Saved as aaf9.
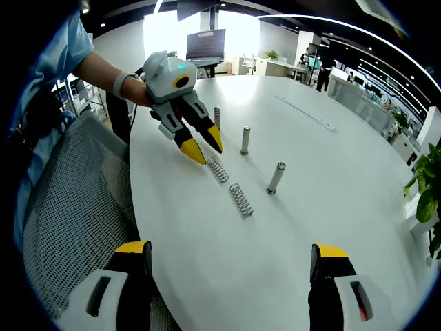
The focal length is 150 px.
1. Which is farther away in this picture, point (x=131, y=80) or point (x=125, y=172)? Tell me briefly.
Point (x=125, y=172) is more distant.
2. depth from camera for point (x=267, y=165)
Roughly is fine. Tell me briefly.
Around 27 centimeters.
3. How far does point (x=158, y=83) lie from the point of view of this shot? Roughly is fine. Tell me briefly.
About 16 centimeters.
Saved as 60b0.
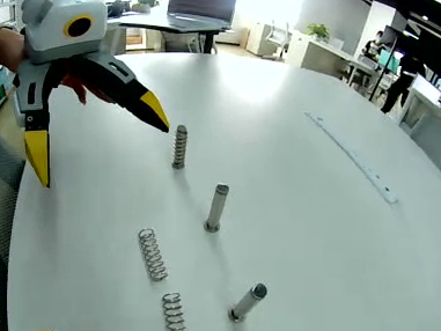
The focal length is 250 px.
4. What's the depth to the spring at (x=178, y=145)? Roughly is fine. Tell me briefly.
Around 30 centimeters.
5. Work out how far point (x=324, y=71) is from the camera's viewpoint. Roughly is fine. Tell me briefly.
Point (x=324, y=71) sits about 347 centimeters away.
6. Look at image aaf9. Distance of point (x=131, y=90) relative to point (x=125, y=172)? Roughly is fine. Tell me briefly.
The distance is about 19 centimeters.
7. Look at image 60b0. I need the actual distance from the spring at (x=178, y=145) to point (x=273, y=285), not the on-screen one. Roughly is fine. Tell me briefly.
Around 19 centimeters, point to point.
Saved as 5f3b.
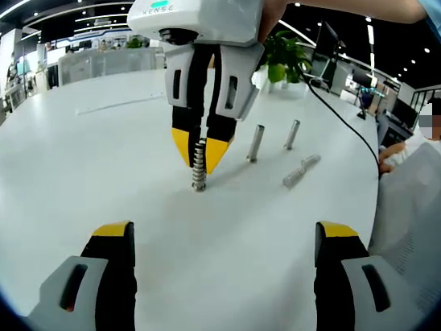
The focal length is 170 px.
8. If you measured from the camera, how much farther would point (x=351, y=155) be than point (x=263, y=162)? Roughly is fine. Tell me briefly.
Just about 7 centimeters.
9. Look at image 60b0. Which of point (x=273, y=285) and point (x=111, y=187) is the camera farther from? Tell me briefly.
point (x=111, y=187)
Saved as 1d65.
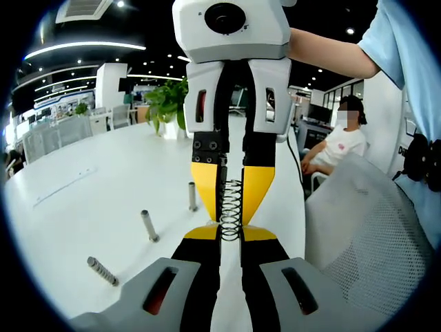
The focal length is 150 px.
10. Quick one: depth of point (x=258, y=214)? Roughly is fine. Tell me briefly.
It's roughly 26 centimeters from the lens.
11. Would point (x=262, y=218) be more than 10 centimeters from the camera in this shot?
yep
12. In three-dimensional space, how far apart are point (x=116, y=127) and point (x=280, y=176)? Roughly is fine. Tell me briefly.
approx 310 centimeters
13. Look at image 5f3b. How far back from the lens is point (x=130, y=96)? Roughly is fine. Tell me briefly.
Maybe 45 centimeters.
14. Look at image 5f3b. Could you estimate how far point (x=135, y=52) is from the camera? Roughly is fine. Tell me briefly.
The depth is 80 centimeters.
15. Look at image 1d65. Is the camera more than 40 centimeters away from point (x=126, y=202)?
nope
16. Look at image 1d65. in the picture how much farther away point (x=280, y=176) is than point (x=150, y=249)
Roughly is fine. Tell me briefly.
25 centimeters behind.
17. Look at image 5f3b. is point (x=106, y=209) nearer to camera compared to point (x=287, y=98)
yep
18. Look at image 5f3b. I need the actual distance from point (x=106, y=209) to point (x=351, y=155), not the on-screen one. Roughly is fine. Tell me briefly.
About 50 centimeters, straight-line.
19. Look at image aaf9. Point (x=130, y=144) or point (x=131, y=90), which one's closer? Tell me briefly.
Going with point (x=131, y=90).
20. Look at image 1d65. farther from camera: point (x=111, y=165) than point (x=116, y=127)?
nope
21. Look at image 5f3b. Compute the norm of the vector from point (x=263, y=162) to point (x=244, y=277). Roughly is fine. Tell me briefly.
Around 18 centimeters, point to point.
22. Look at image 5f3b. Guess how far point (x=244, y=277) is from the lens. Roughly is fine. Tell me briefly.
Point (x=244, y=277) sits about 13 centimeters away.
